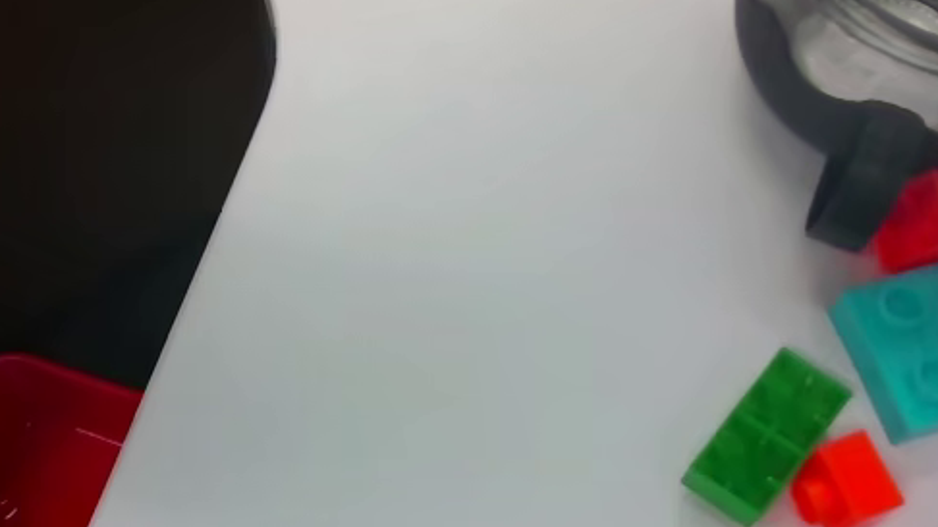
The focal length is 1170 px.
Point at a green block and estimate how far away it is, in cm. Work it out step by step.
Position in the image: (769, 435)
Opposite edges: (714, 507), (819, 366)
Size in the image = sqrt((819 - 714)**2 + (507 - 366)**2) = 176 px
True size ~ 3.4 cm
Depth = focal length * true size / size in the image = 1170 * 3.4 / 176 = 22.6 cm
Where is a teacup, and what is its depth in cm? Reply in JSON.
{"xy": [857, 31], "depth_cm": 21.4}
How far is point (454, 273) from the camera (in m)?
0.251
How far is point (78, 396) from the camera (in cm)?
72.1
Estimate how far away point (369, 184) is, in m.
0.258
